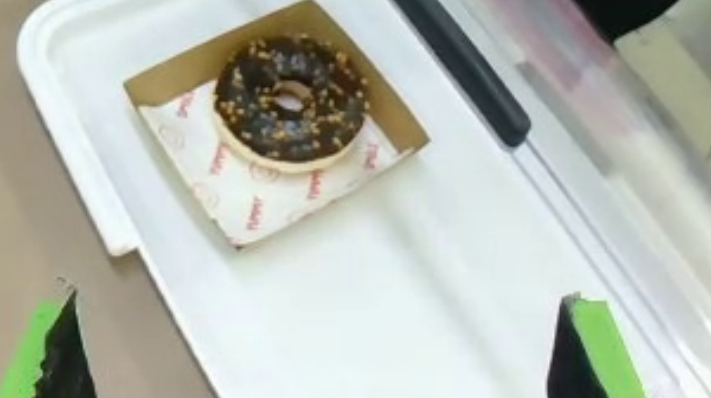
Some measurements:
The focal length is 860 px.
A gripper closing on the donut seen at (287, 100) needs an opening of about 93 mm.
